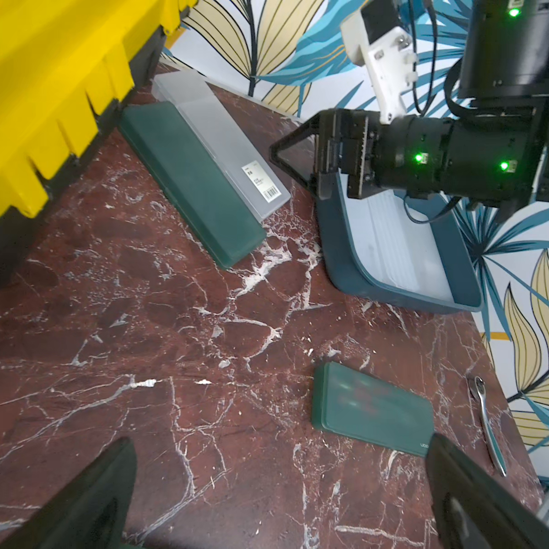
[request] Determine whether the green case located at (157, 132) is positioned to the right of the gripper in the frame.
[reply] No.
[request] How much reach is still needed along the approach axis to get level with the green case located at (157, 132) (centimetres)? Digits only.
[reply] 31.1
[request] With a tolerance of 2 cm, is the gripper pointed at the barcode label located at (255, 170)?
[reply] No.
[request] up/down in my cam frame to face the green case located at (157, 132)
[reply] up
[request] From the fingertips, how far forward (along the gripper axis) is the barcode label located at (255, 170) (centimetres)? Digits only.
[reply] 36.3
